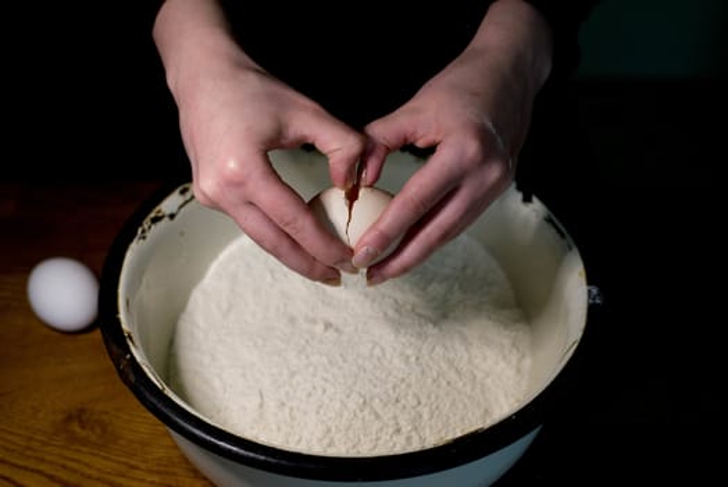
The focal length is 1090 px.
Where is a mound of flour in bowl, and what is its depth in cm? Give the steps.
Pixel: (352, 352)
Opposite edges: (171, 355), (527, 349)
Size in pixels = sqrt((527 - 171)^2 + (355 - 349)^2) = 356 px
Physical size: about 22.2 cm
Distance from the camera = focal length * physical size / size in pixels = 1090 * 22.2 / 356 = 68.0 cm
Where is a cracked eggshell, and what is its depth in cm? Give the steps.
Pixel: (339, 210)
Opposite edges: (314, 213), (388, 203)
Size in pixels = sqrt((388 - 314)^2 + (213 - 203)^2) = 75 px
Physical size: about 4.3 cm
Distance from the camera = focal length * physical size / size in pixels = 1090 * 4.3 / 75 = 62.5 cm
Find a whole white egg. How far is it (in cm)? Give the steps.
Pixel: (64, 294)
Opposite edges: (39, 263), (89, 324)
Size in pixels = sqrt((89 - 39)^2 + (324 - 263)^2) = 79 px
Physical size: about 5.2 cm
Distance from the camera = focal length * physical size / size in pixels = 1090 * 5.2 / 79 = 71.7 cm
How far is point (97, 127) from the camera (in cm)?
89.3
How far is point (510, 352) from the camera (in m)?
0.688
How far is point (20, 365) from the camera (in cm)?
71.1
